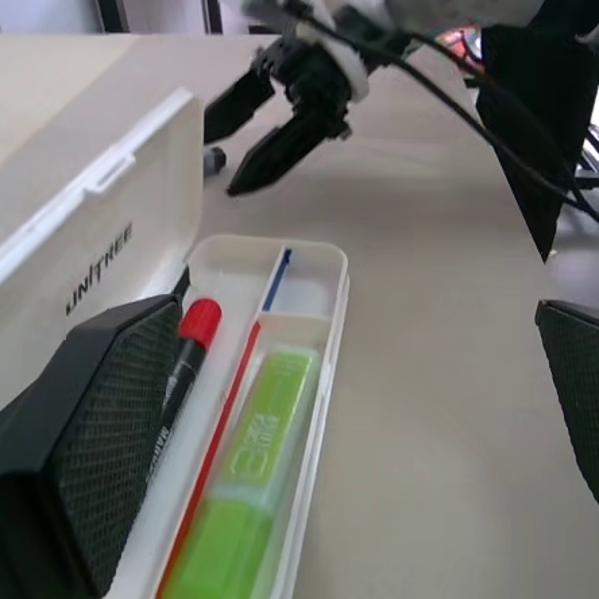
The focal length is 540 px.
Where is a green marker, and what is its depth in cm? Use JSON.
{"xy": [219, 564], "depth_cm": 16.5}
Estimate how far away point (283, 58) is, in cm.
31.6
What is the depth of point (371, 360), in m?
0.251
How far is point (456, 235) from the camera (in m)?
0.331
